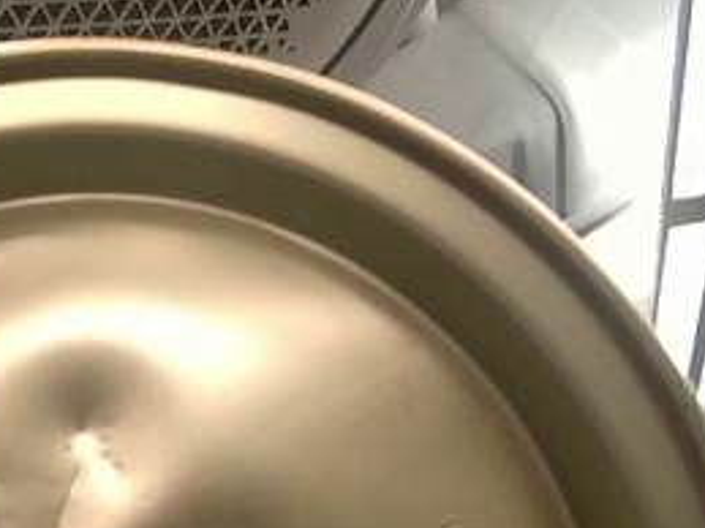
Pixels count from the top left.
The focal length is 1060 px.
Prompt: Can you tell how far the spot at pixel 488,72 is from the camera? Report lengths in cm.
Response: 200.5 cm

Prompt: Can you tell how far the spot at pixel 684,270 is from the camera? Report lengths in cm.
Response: 221.3 cm

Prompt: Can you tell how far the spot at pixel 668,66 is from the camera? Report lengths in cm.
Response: 202.3 cm

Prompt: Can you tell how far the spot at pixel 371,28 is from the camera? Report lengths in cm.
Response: 138.6 cm

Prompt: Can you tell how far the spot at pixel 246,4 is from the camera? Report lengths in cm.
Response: 122.4 cm

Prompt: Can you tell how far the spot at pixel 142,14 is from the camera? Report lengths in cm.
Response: 115.1 cm

